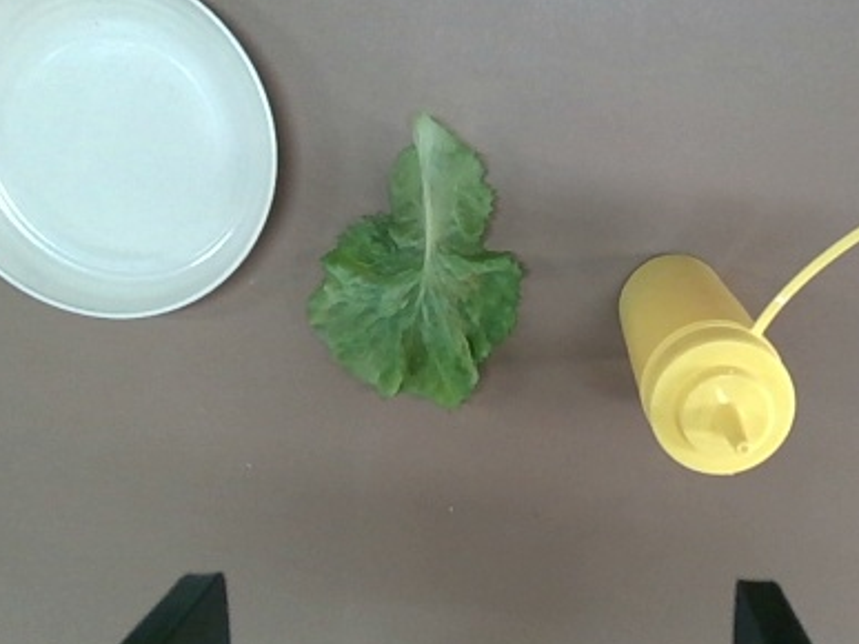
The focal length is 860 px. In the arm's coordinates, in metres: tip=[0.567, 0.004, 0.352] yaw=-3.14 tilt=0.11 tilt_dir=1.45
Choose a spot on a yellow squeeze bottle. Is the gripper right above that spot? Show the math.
Yellow squeeze bottle: at (715, 385)
Spot straight below the gripper: (530, 255)
Offset right in the picture ≈ 0.079 m
Offset up in the picture ≈ -0.022 m
Picture right, in the arm's axes = (cos(yaw), sin(yaw)) = (cos(-3.14), sin(-3.14)) = (-1.000, -0.002)
Picture up, in the arm's axes = (-sin(yaw), cos(yaw)) = (0.002, -1.000)
Move = offset right * picture right + offset up * picture up = 0.079 * (-1.000, -0.002) + (-0.022) * (0.002, -1.000) = (-0.079, 0.022) m
Target = tip + move = (0.567, 0.004) + (-0.079, 0.022) = (0.488, 0.026) m
Length of the move = sqrt((-0.079)^2 + 0.022^2) = 0.082 m
Lined up (within 0.02 m)? 0.082 >= 0.02, so no
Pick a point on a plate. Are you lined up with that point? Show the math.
Plate: at (100, 129)
Spot straight below the gripper: (530, 255)
Offset right in the picture ≈ -0.244 m
Offset up in the picture ≈ 0.076 m
Picture right, in the arm's axes = (cos(yaw), sin(yaw)) = (cos(-3.14), sin(-3.14)) = (-1.000, -0.002)
Picture up, in the arm's axes = (-sin(yaw), cos(yaw)) = (0.002, -1.000)
Move = offset right * picture right + offset up * picture up = -0.244 * (-1.000, -0.002) + 0.076 * (0.002, -1.000) = (0.244, -0.076) m
Target = tip + move = (0.567, 0.004) + (0.244, -0.076) = (0.811, -0.072) m
Length of the move = sqrt(0.244^2 + (-0.076)^2) = 0.256 m
Lined up (within 0.02 m)? 0.256 >= 0.02, so no
